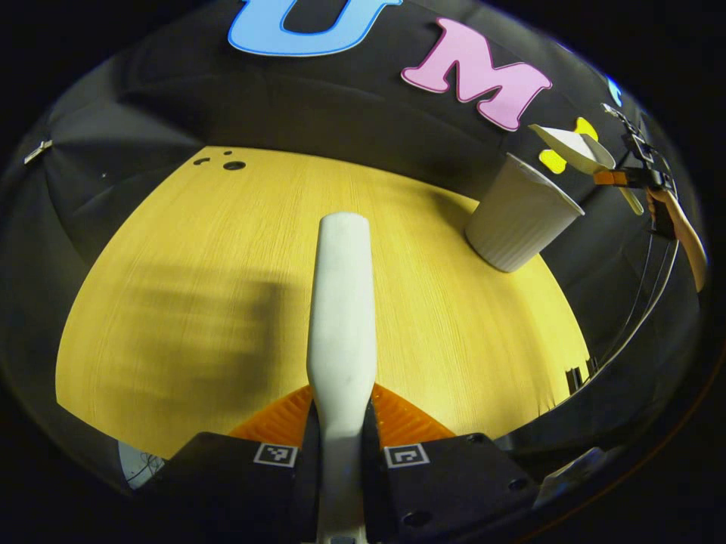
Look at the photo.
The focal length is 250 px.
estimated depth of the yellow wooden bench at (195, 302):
24.0 centimeters
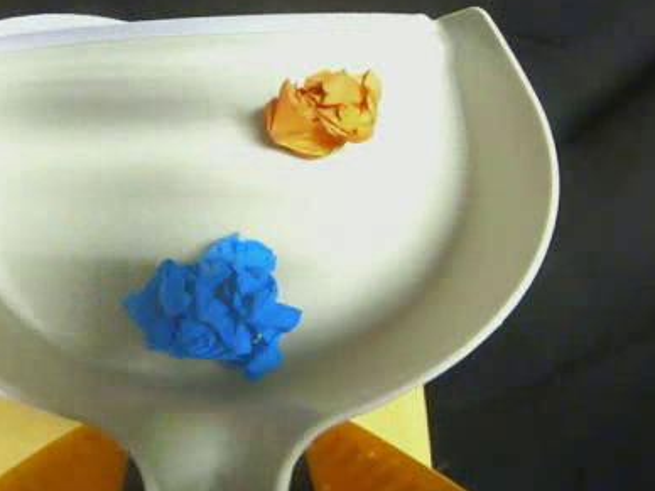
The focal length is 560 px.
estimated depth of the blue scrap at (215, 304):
15.4 centimeters
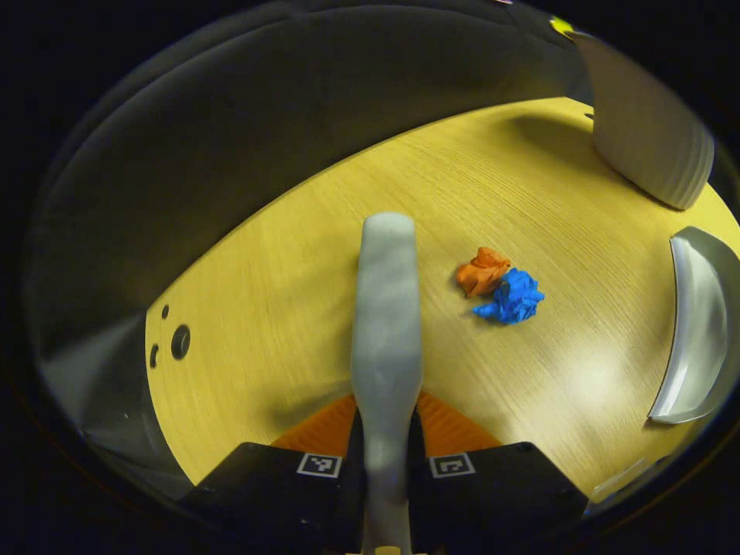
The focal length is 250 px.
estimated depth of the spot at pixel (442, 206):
21.9 centimeters
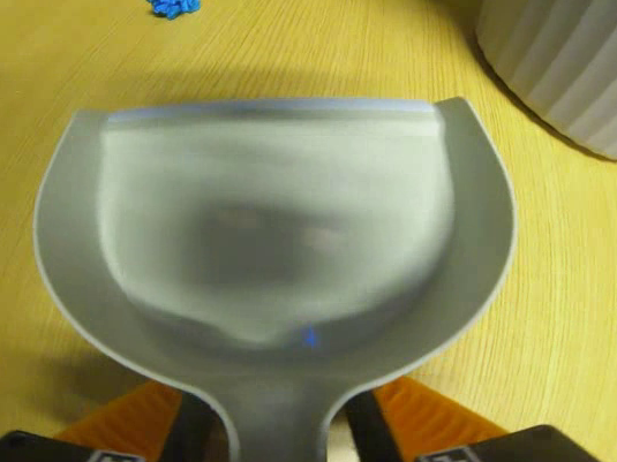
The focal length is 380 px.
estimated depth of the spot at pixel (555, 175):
18.5 centimeters
